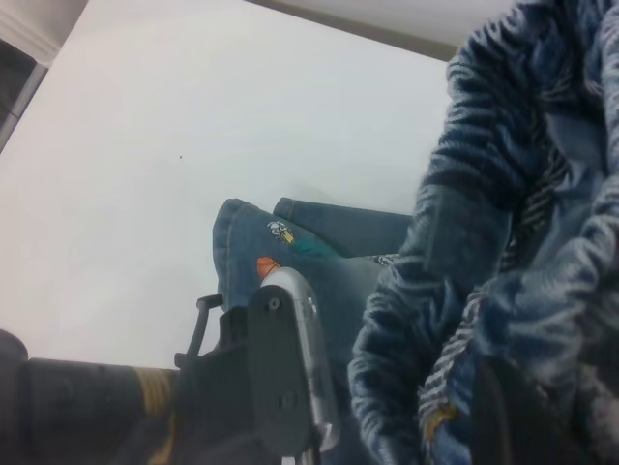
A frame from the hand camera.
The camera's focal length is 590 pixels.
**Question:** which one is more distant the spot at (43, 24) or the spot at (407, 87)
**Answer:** the spot at (43, 24)

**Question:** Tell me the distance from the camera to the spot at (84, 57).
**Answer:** about 0.773 metres

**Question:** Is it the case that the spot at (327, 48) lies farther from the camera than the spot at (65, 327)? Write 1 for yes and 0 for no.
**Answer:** 0

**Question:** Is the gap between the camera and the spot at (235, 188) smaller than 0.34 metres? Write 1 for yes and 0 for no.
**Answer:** 0

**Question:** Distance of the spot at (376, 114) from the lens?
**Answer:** about 0.461 metres

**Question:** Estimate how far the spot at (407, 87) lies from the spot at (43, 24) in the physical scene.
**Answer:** about 0.659 metres

